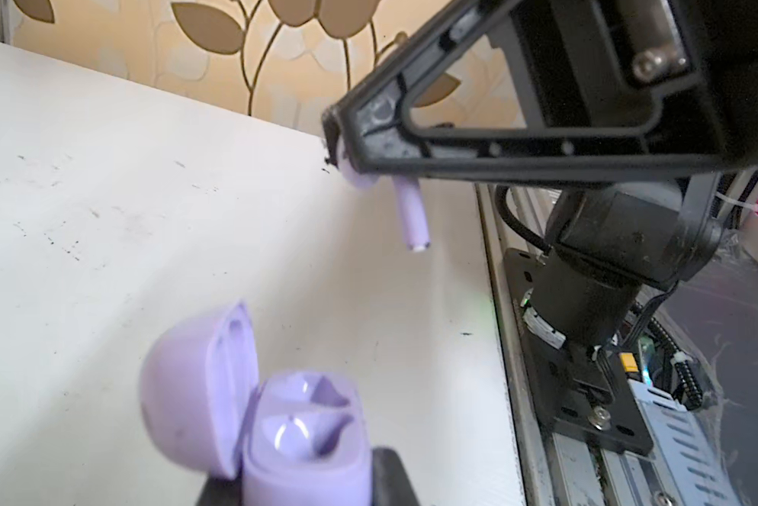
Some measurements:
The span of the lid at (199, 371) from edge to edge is 1.9 centimetres.
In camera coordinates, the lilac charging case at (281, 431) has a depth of 8.1 centimetres.
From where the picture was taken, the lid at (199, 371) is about 7.9 centimetres away.
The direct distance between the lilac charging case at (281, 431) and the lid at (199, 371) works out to 1.6 centimetres.
